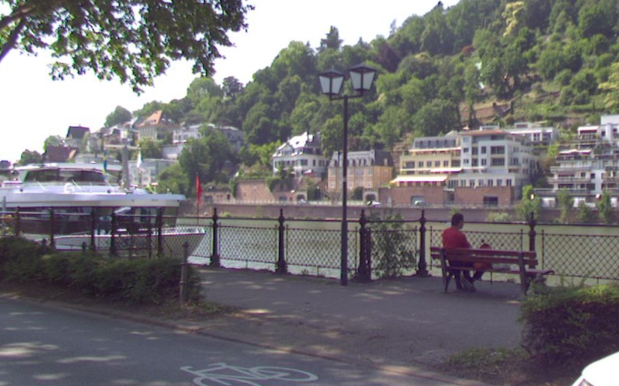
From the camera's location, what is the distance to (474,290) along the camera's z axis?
12072mm

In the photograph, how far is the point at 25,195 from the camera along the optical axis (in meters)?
48.0

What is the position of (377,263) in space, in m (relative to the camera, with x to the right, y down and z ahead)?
(1.34, 1.33, 14.63)

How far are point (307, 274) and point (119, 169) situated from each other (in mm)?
39468

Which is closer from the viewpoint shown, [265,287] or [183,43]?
[265,287]

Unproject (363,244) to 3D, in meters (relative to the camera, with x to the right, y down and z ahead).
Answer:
(1.08, 0.98, 14.62)

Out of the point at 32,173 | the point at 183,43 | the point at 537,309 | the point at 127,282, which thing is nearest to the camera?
the point at 537,309

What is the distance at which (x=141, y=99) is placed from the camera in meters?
29.9

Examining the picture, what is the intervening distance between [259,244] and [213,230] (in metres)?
1.56

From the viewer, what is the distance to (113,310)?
1117 cm

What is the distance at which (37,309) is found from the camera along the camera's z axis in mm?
11845

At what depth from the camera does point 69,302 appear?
12.3 meters

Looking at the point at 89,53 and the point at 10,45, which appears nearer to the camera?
the point at 10,45

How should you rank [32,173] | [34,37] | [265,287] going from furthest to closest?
[32,173], [34,37], [265,287]

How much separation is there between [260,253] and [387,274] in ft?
9.04

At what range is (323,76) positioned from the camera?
44.3 feet

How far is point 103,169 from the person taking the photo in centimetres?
4707

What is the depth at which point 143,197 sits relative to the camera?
146 feet

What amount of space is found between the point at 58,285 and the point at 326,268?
15.2 ft

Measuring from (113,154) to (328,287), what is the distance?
3626 cm

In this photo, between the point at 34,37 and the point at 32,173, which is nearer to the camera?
the point at 34,37

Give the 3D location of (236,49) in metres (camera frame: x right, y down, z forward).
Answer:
(-2.08, -4.09, 22.20)

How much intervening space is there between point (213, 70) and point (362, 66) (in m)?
12.7
